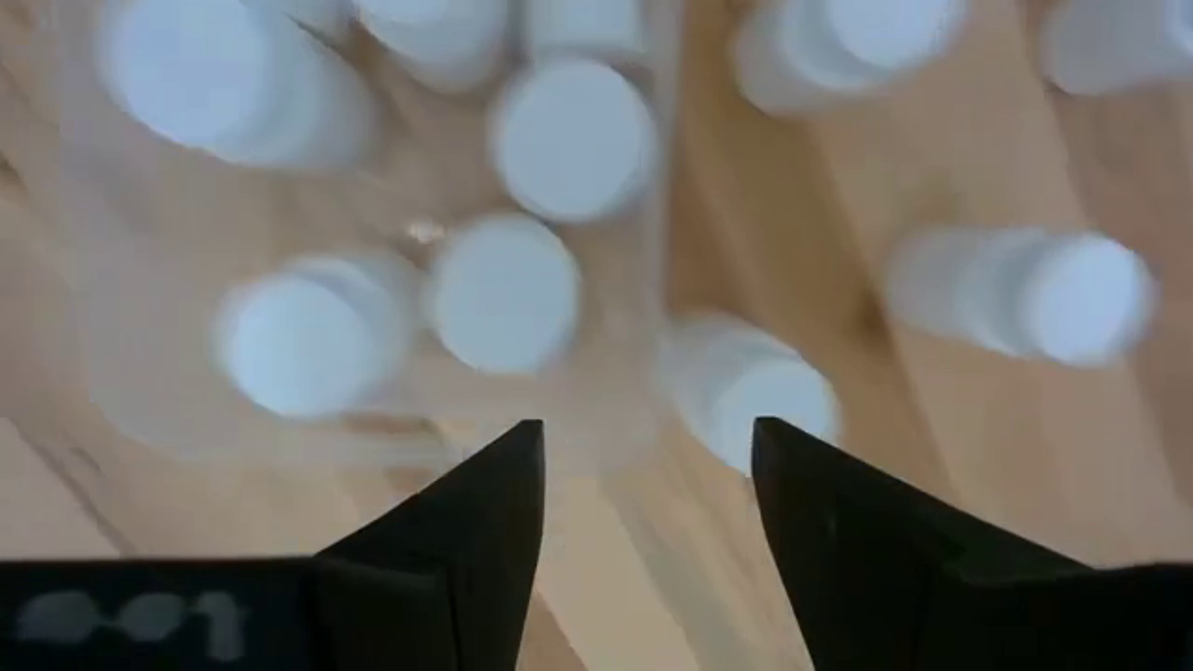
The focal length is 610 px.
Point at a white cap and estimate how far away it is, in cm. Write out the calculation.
Pixel: (573, 136)
Opposite edges: (536, 65), (610, 214)
Size in the image = sqrt((610 - 536)**2 + (214 - 65)**2) = 166 px
True size ~ 3.8 cm
Distance = focal length * true size / size in the image = 610 * 3.8 / 166 = 14.0 cm
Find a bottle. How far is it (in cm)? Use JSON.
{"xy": [1033, 291], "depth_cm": 16.6}
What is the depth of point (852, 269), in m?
0.232
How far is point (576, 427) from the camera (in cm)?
23.6
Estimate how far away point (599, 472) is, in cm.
24.0
